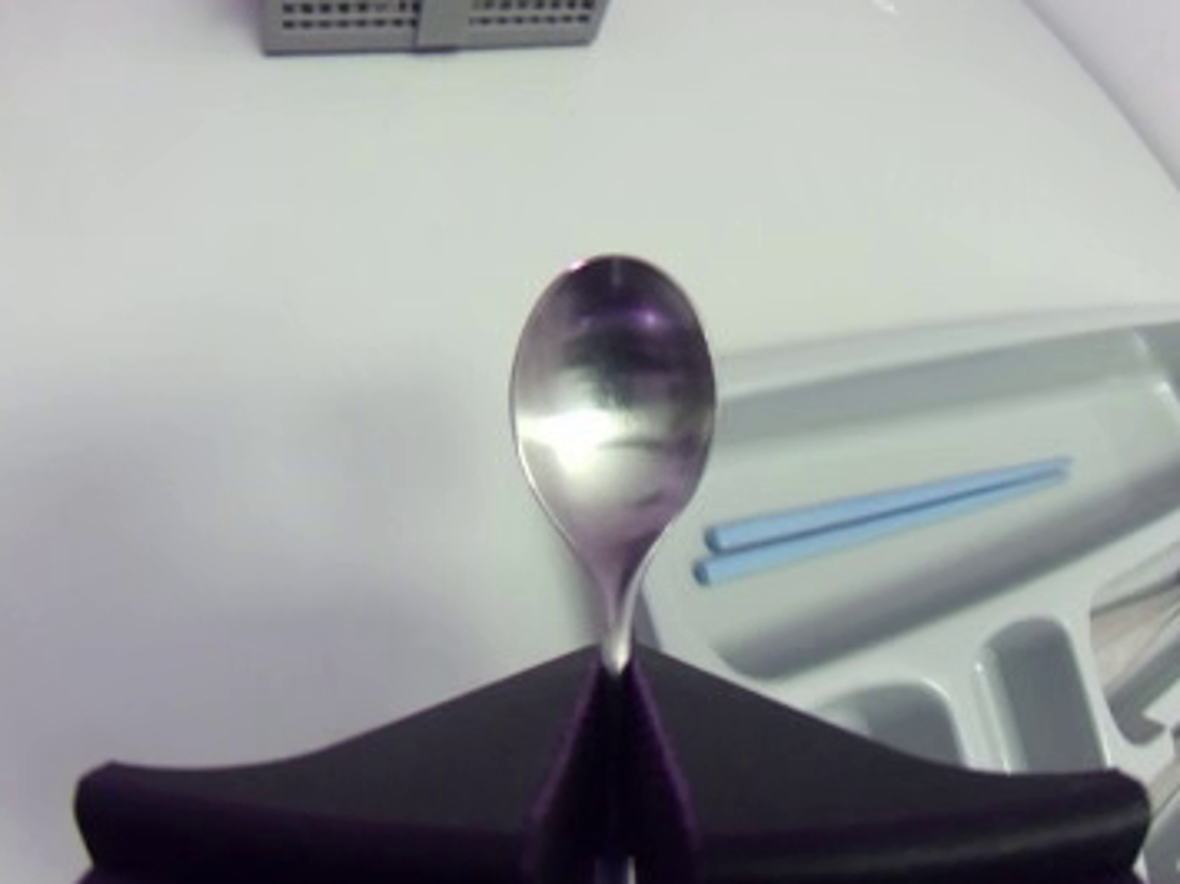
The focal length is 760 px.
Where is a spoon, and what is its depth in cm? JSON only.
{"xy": [613, 363], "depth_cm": 9.7}
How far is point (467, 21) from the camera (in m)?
0.254
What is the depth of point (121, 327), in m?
0.188
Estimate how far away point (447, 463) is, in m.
0.203
